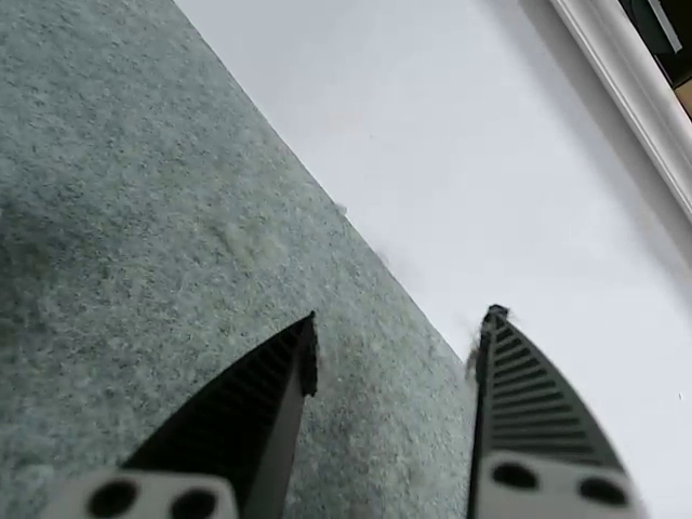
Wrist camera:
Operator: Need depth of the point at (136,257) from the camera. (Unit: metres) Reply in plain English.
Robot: The distance between the lens and the point at (136,257) is 0.244 metres.
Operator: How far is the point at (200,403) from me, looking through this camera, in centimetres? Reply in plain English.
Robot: Measured from the camera, the point at (200,403) is 9.7 centimetres away.
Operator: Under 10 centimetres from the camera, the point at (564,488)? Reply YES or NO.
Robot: YES
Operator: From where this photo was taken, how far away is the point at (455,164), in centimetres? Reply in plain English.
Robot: The point at (455,164) lies at roughly 42.4 centimetres from the camera.
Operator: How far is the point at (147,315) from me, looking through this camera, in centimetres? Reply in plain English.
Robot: Along the camera's viewing axis, the point at (147,315) is 23.1 centimetres out.
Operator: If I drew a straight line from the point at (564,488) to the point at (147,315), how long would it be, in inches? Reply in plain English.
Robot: The distance from the point at (564,488) to the point at (147,315) is 7.9 inches.
